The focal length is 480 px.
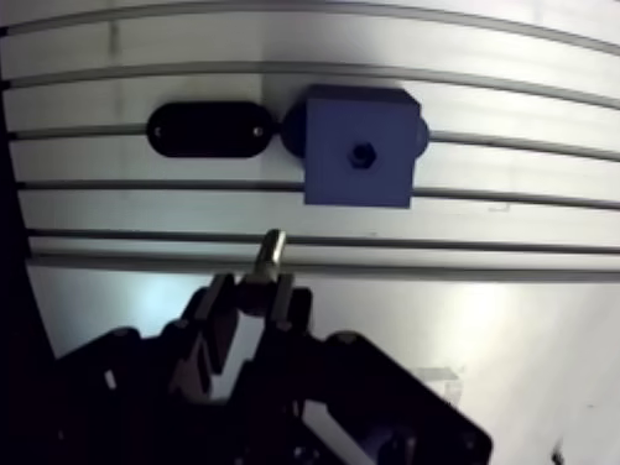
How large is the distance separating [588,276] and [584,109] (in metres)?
0.175

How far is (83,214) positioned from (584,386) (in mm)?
587

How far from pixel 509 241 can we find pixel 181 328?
1.184 ft

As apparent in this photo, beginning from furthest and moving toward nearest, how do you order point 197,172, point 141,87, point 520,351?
point 520,351
point 197,172
point 141,87

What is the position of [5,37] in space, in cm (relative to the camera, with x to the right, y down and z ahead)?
(-27.8, -17.7, 33.9)

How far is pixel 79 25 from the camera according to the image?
1.108ft

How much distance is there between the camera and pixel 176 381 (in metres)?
0.108

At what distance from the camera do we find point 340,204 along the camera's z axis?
1.075 feet

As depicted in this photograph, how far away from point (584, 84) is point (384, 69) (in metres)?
0.178

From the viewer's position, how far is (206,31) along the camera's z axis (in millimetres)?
343

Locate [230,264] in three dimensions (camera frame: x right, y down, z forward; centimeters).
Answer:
(-7.3, 2.9, 43.2)

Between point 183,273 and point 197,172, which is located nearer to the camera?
point 197,172

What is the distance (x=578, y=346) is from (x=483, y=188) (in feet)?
0.758

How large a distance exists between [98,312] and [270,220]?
0.674 feet

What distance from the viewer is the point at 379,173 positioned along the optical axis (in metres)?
0.318

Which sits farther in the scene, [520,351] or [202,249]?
[520,351]

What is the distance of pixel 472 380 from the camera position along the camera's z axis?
0.477 meters

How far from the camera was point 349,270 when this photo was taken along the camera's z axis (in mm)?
429

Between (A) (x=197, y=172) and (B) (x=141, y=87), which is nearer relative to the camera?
(B) (x=141, y=87)

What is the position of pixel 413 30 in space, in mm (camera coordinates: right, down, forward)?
(79, -158, 338)

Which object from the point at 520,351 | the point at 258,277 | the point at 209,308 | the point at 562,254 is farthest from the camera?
the point at 520,351

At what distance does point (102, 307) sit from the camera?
0.441m

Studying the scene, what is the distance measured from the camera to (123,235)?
42.6cm
